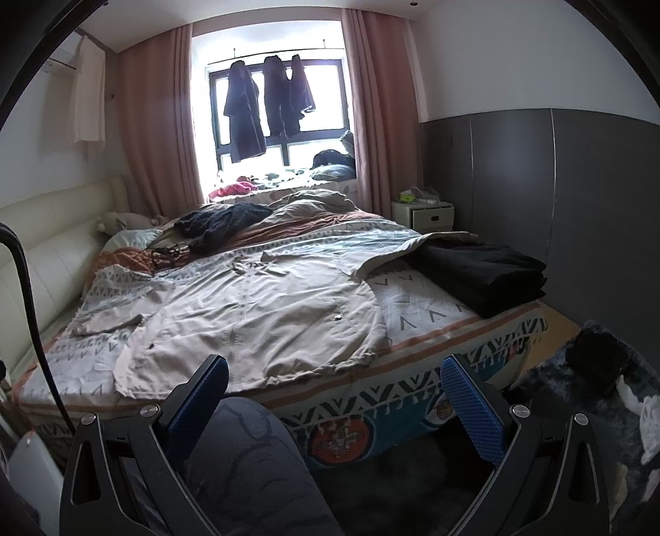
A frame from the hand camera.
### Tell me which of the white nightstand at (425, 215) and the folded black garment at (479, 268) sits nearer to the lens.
folded black garment

